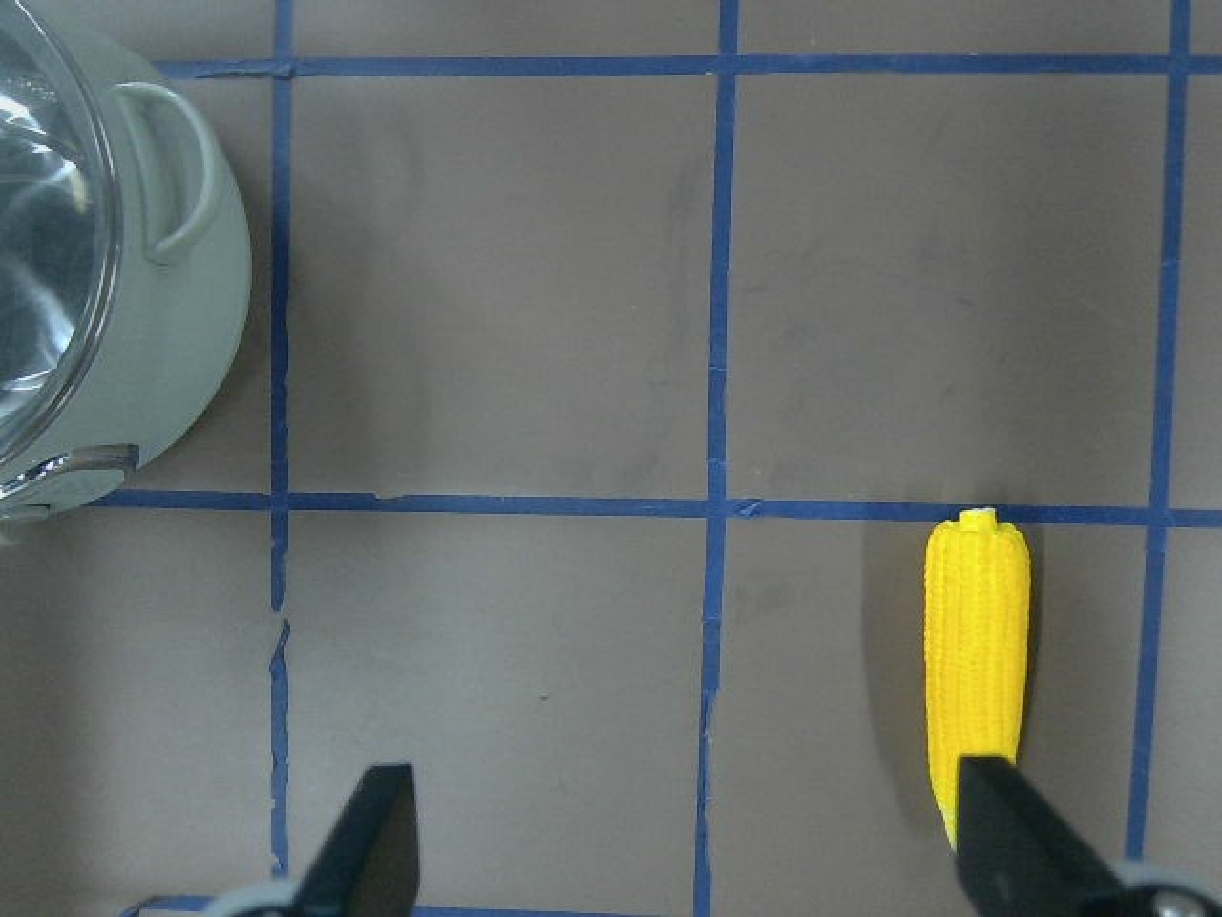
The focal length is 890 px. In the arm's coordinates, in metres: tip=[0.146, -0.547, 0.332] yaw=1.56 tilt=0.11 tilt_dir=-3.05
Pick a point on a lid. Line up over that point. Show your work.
Lid: pixel (58, 176)
Going straight down, the gripper lands at: (650, 571)
Offset right in the picture ≈ -0.283 m
Offset up in the picture ≈ 0.205 m
Picture right, in the arm's axes = (cos(yaw), sin(yaw)) = (cos(1.56), sin(1.56)) = (0.011, 1.000)
Picture up, in the arm's axes = (-sin(yaw), cos(yaw)) = (-1.000, 0.011)
Move = offset right × picture right + offset up × picture up = -0.283 × (0.011, 1.000) + 0.205 × (-1.000, 0.011) = (-0.208, -0.281) m
New position = tip + move = (0.146, -0.547) + (-0.208, -0.281) = (-0.062, -0.828) m
Distance to move = √((-0.208)² + (-0.281)²) = 0.350 m
Lined up before the move (within 0.02 m)? 0.350 ≥ 0.02, so no
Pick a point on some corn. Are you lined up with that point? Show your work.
Corn: pixel (978, 562)
Going straight down, the gripper lands at: (650, 571)
Offset right in the picture ≈ 0.161 m
Offset up in the picture ≈ 0.007 m
Picture right, in the arm's axes = (cos(yaw), sin(yaw)) = (cos(1.56), sin(1.56)) = (0.011, 1.000)
Picture up, in the arm's axes = (-sin(yaw), cos(yaw)) = (-1.000, 0.011)
Move = offset right × picture right + offset up × picture up = 0.161 × (0.011, 1.000) + 0.007 × (-1.000, 0.011) = (-0.005, 0.161) m
New position = tip + move = (0.146, -0.547) + (-0.005, 0.161) = (0.141, -0.386) m
Distance to move = √((-0.005)² + 0.161²) = 0.161 m
Lined up (within 0.02 m)? 0.161 ≥ 0.02, so no
